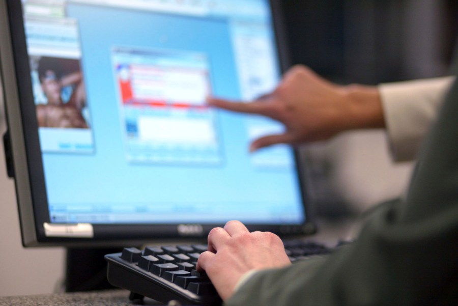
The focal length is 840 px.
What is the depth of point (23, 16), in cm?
108.7
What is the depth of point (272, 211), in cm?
127.7
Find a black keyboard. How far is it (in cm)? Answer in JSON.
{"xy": [178, 272], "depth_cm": 90.7}
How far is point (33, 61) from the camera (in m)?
1.08
